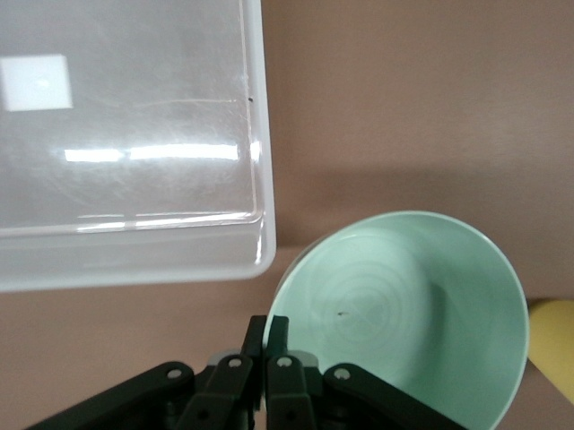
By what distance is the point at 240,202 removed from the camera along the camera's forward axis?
0.826 feet

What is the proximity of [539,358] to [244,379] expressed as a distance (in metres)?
0.248

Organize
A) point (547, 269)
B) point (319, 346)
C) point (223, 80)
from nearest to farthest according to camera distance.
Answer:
point (319, 346) → point (223, 80) → point (547, 269)

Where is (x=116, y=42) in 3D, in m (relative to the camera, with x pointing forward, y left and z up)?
(0.233, 0.118, 0.120)

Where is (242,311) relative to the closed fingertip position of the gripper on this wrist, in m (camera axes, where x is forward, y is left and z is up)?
(0.099, 0.025, -0.008)

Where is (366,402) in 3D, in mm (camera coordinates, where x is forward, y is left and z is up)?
(96, -21, -51)

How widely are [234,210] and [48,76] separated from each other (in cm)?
15.6

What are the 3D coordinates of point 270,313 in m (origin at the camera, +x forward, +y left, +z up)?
(0.145, 0.008, -0.040)

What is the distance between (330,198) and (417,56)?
115mm

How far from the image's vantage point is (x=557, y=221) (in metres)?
0.258

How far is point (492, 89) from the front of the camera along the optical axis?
243mm

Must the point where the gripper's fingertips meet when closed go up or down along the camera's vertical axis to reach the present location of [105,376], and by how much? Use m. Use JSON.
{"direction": "down", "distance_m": 0.061}

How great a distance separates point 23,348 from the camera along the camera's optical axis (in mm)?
263

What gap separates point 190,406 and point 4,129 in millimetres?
256

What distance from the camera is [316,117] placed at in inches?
9.58

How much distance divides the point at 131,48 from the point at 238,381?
228mm

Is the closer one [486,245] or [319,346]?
[486,245]

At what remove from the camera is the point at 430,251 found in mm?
186

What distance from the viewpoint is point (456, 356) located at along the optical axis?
184mm

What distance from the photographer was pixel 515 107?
245 millimetres

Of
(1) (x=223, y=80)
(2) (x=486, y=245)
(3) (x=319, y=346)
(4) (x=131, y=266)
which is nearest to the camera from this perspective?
(2) (x=486, y=245)

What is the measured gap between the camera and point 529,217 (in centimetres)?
25.7

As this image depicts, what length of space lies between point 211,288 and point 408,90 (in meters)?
0.201

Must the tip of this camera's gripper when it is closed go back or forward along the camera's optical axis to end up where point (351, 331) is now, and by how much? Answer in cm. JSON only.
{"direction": "forward", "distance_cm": 3.9}

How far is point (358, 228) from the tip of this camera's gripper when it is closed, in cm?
7.9

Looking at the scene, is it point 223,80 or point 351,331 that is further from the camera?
point 223,80

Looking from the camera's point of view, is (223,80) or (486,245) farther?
(223,80)
